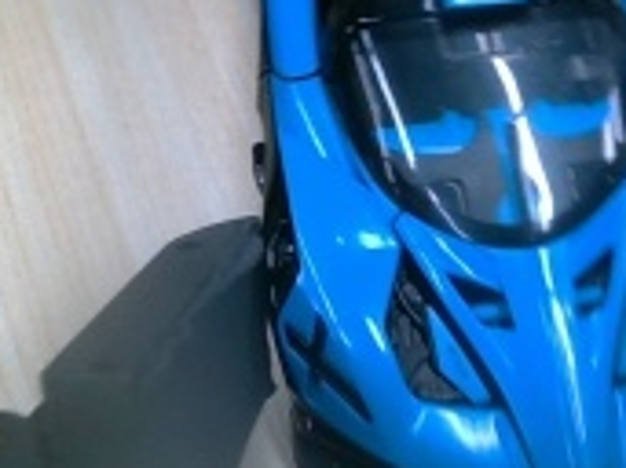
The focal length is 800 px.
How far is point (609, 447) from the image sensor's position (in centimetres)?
7.6

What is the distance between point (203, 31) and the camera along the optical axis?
155 millimetres

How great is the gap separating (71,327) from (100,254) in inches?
0.49

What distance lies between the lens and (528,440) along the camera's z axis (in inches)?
3.02

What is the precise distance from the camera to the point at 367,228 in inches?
3.39

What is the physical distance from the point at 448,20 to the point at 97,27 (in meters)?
0.089

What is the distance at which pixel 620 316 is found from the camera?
0.256 ft

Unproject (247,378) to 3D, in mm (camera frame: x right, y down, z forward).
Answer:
(-6, 15, 86)

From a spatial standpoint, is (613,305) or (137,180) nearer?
(613,305)

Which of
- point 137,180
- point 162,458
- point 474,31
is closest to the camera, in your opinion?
point 162,458

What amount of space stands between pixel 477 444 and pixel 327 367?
1.7cm

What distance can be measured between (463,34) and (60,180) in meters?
0.080

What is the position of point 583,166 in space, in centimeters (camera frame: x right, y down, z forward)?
(2.9, -0.7, 8.3)

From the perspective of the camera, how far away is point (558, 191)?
0.082 metres

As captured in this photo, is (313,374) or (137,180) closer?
(313,374)

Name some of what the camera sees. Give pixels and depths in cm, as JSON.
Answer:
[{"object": "car", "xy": [496, 202], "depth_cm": 8.3}]

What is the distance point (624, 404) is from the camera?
0.077 meters

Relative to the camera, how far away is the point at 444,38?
90 millimetres
